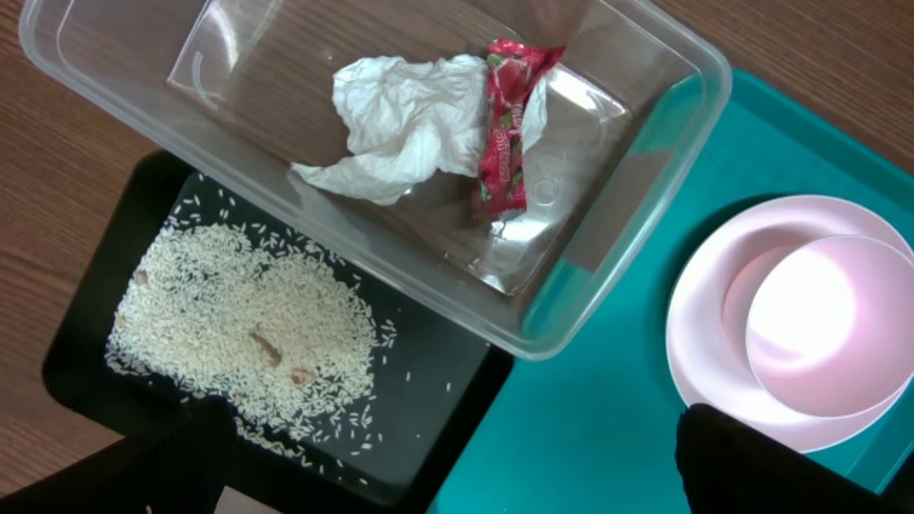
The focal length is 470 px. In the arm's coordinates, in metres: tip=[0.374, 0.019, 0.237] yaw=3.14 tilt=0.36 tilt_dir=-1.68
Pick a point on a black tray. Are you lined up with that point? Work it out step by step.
Black tray: pixel (439, 351)
Spot straight below the gripper: (445, 290)
Gap right in the picture ≈ -0.004 m
Gap up in the picture ≈ -0.060 m
Picture right, in the arm's axes = (cos(yaw), sin(yaw)) = (cos(3.14), sin(3.14)) = (-1.000, 0.002)
Picture up, in the arm's axes = (-sin(yaw), cos(yaw)) = (-0.002, -1.000)
Move = gap right × picture right + gap up × picture up = -0.004 × (-1.000, 0.002) + (-0.060) × (-0.002, -1.000) = (0.004, 0.060) m
Goal = tip + move = (0.374, 0.019) + (0.004, 0.060) = (0.378, 0.079) m
Length of the move = √(0.004² + 0.060²) = 0.060 m
Lined up (within 0.02 m)? 0.060 ≥ 0.02, so no
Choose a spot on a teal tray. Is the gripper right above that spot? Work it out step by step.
Teal tray: pixel (569, 450)
Spot straight below the gripper: (445, 290)
Gap right in the picture ≈ 0.095 m
Gap up in the picture ≈ -0.138 m
Picture right, in the arm's axes = (cos(yaw), sin(yaw)) = (cos(3.14), sin(3.14)) = (-1.000, 0.002)
Picture up, in the arm's axes = (-sin(yaw), cos(yaw)) = (-0.002, -1.000)
Move = gap right × picture right + gap up × picture up = 0.095 × (-1.000, 0.002) + (-0.138) × (-0.002, -1.000) = (-0.095, 0.138) m
Goal = tip + move = (0.374, 0.019) + (-0.095, 0.138) = (0.279, 0.157) m
Length of the move = √((-0.095)² + 0.138²) = 0.168 m
Lined up (within 0.02 m)? 0.168 ≥ 0.02, so no
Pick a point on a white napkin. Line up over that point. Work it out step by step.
White napkin: pixel (410, 106)
Spot straight below the gripper: (445, 290)
Gap right in the picture ≈ -0.021 m
Gap up in the picture ≈ 0.106 m
Picture right, in the arm's axes = (cos(yaw), sin(yaw)) = (cos(3.14), sin(3.14)) = (-1.000, 0.002)
Picture up, in the arm's axes = (-sin(yaw), cos(yaw)) = (-0.002, -1.000)
Move = gap right × picture right + gap up × picture up = -0.021 × (-1.000, 0.002) + 0.106 × (-0.002, -1.000) = (0.021, -0.106) m
Goal = tip + move = (0.374, 0.019) + (0.021, -0.106) = (0.395, -0.087) m
Length of the move = √(0.021² + (-0.106)²) = 0.108 m
Already lined up (within 0.02 m)? 0.108 ≥ 0.02, so no
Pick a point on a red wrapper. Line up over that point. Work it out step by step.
Red wrapper: pixel (521, 63)
Spot straight below the gripper: (445, 290)
Gap right in the picture ≈ 0.049 m
Gap up in the picture ≈ 0.139 m
Picture right, in the arm's axes = (cos(yaw), sin(yaw)) = (cos(3.14), sin(3.14)) = (-1.000, 0.002)
Picture up, in the arm's axes = (-sin(yaw), cos(yaw)) = (-0.002, -1.000)
Move = gap right × picture right + gap up × picture up = 0.049 × (-1.000, 0.002) + 0.139 × (-0.002, -1.000) = (-0.049, -0.139) m
Goal = tip + move = (0.374, 0.019) + (-0.049, -0.139) = (0.325, -0.120) m
Length of the move = √((-0.049)² + (-0.139)²) = 0.147 m
Already lined up (within 0.02 m)? 0.147 ≥ 0.02, so no
